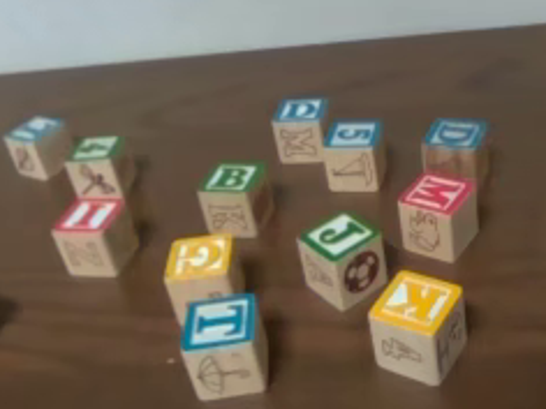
To be centred horizontally in the shot, must the yellow block at (415, 303) move to the right or to the left?
Answer: Left.
The direction from the green block at (343, 232) to the yellow block at (415, 303) in the image: down or up?
Answer: Down.
Considering only width, is the yellow block at (415, 303) too wide to pass between fingers opened to 0.01 m?
Answer: Yep.
